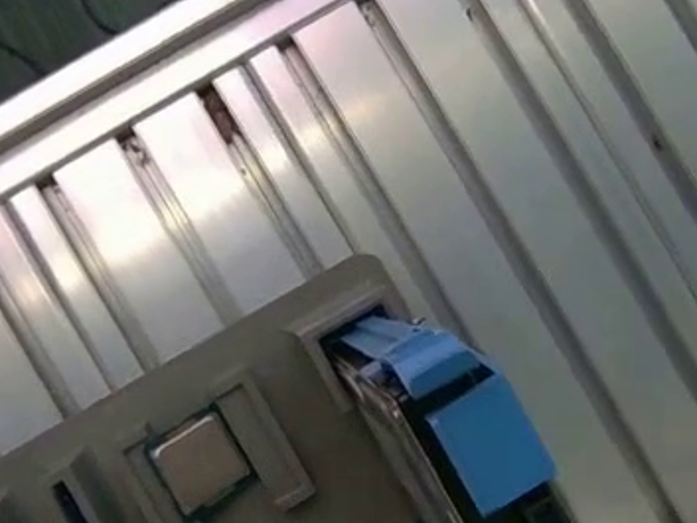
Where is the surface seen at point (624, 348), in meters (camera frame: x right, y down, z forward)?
(0.119, 0.038, 0.357)

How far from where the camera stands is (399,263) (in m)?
0.34

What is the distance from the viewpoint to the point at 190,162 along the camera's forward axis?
1.095 feet

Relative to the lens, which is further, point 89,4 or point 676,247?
point 89,4

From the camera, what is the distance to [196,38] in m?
0.34

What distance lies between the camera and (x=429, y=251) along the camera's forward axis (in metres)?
0.35

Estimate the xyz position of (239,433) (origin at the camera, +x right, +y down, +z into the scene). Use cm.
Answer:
(-4.4, 7.0, 31.6)

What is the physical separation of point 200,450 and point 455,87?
19.0 cm

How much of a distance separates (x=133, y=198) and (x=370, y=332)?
5.11 inches

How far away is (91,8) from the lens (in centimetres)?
114.6

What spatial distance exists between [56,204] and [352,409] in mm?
156

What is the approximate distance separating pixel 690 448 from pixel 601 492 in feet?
0.14

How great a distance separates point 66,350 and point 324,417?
11.4 centimetres

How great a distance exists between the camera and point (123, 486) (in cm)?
31.5

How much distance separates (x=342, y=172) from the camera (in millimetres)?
343

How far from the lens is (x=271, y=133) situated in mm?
339

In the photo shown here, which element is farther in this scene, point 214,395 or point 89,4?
point 89,4

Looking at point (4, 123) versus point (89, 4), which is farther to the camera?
point (89, 4)

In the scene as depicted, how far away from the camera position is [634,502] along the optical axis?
1.164 feet

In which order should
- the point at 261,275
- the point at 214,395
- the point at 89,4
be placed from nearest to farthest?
the point at 214,395 < the point at 261,275 < the point at 89,4

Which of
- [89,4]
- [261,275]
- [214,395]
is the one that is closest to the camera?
[214,395]

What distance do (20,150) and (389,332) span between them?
0.642 feet

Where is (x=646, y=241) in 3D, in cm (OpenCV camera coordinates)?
(12.9, -0.9, 36.0)
